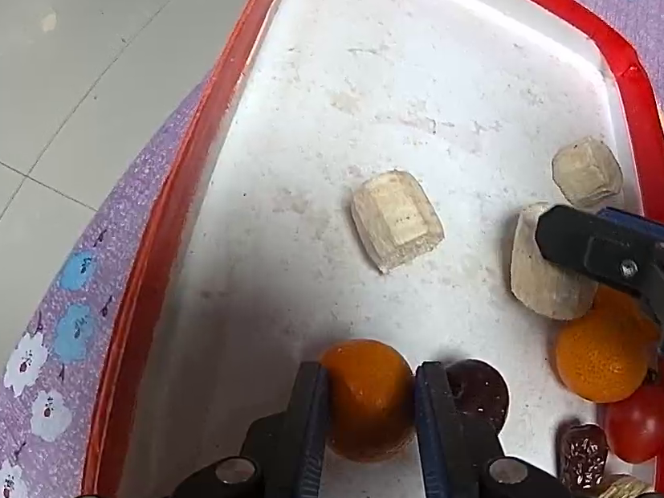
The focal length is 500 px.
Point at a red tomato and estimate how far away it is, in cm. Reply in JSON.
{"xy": [641, 421], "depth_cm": 15.9}
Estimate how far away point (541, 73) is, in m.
0.24
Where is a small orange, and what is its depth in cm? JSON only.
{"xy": [369, 374], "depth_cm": 12.2}
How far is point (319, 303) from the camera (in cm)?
15.8
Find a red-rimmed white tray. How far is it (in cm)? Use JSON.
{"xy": [383, 44], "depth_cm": 20.7}
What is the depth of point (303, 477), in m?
0.08
